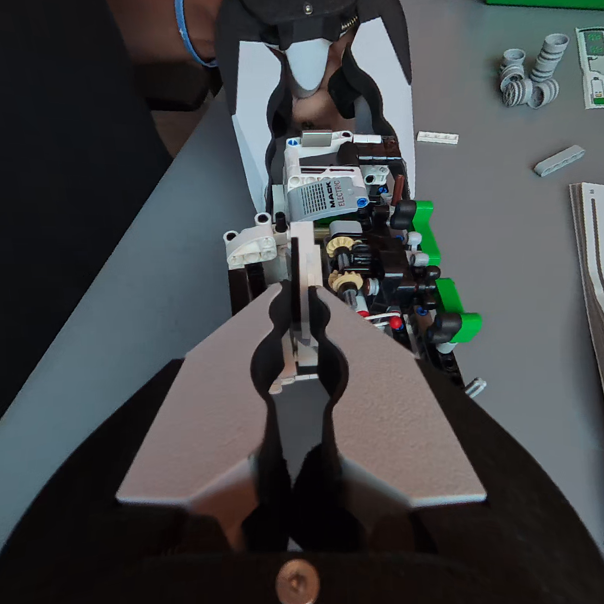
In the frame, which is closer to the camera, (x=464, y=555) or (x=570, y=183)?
(x=464, y=555)

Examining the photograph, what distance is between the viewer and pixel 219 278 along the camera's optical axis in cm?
27.0

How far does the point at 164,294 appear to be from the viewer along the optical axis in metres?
0.268

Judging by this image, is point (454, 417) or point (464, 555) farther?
point (454, 417)

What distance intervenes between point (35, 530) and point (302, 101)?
0.280m

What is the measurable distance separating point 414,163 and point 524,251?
9.9cm

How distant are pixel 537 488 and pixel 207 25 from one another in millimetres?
352

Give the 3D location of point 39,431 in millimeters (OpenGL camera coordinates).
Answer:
(-161, -80, -226)

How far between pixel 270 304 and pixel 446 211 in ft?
0.684

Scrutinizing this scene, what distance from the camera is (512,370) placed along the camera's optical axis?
213 millimetres

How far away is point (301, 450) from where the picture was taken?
20.3 centimetres

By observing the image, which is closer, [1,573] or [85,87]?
[1,573]

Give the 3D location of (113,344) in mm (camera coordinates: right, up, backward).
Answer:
(-127, -30, -252)

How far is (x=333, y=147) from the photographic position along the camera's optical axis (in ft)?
0.689

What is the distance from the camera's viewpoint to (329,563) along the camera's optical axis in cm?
4.9

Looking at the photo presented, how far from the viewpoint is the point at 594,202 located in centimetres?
25.6

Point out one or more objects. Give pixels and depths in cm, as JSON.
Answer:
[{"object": "grey beam", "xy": [560, 161], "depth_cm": 28.0}]

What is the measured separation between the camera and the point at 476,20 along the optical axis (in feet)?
1.302
